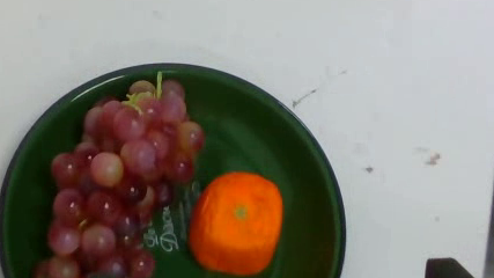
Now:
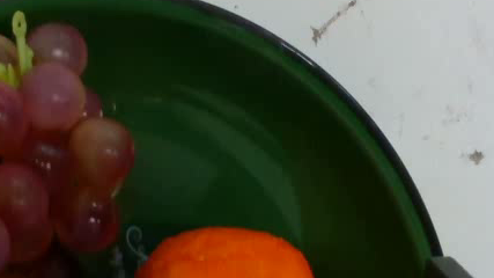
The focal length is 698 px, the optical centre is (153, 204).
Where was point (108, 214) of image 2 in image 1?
[190, 164]
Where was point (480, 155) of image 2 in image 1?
[371, 169]
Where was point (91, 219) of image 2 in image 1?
[182, 165]
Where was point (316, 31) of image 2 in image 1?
[294, 102]
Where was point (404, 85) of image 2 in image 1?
[336, 132]
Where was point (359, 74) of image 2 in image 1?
[314, 125]
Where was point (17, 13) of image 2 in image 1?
[157, 72]
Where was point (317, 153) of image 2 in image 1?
[289, 154]
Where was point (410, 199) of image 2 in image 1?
[330, 176]
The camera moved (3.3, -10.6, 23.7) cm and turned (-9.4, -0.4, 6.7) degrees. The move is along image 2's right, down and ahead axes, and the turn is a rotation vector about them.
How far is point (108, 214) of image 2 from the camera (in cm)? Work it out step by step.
Same point in image 1: (190, 164)
Lens distortion: small
Without the rotation = (190, 164) rotated by (9.4, 0.4, -6.7) degrees = (184, 43)
Disparity in y = 43 − 214 = -171 px
Pixels from centre = 43 − 204 = -161 px
Depth = (focal length × move down − pixels from centre × move ahead) ÷ disparity = (698 × (-10.6) − (-161) × 23.7) ÷ (-171) = (-7398.8 − (-3815.7)) ÷ (-171) = -3583.1 ÷ (-171) = 21.0 cm
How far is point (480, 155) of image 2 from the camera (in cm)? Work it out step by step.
Same point in image 1: (371, 169)
Lens distortion: small
Without the rotation = (371, 169) rotated by (9.4, 0.4, -6.7) degrees = (369, 26)
Disparity in y = 26 − 155 = -129 px
Pixels from centre = 26 − 204 = -178 px
Depth = (focal length × move down − pixels from centre × move ahead) ÷ disparity = (698 × (-10.6) − (-178) × 23.7) ÷ (-129) = (-7398.8 − (-4218.6)) ÷ (-129) = -3180.2 ÷ (-129) = 24.7 cm
